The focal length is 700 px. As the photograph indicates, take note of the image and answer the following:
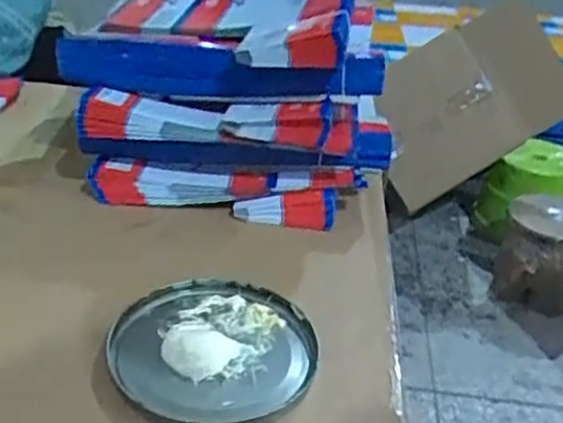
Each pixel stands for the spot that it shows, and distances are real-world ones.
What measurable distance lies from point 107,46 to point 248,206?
228 millimetres

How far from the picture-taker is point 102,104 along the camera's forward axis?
0.72 metres

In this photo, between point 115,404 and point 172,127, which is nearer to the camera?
point 115,404

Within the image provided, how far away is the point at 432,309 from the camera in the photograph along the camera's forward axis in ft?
6.13

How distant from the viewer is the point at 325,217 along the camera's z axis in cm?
74.9

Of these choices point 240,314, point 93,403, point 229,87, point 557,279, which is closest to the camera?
point 93,403

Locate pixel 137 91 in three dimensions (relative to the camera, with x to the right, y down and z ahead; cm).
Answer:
(-15.2, -12.7, 73.2)

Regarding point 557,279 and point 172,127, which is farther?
point 557,279

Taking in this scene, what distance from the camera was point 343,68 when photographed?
0.70 meters

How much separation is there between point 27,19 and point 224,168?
38.4cm

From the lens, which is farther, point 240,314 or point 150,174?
point 150,174

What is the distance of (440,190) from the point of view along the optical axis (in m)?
1.97

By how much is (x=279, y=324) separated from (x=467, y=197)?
6.201 feet

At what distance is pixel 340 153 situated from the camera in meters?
0.78

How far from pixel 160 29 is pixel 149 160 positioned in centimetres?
16.6

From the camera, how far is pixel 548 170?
85.12 inches

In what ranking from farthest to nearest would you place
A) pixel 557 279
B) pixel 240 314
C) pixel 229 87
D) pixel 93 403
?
pixel 557 279, pixel 229 87, pixel 240 314, pixel 93 403

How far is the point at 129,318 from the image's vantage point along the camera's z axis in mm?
591

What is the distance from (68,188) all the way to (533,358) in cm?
133.0

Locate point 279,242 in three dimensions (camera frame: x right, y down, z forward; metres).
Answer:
(-0.002, 0.034, 0.768)

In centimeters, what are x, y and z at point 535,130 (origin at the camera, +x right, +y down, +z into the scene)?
(72.2, -23.2, 203.6)

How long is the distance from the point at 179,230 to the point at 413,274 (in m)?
1.36

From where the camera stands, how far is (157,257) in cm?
74.7
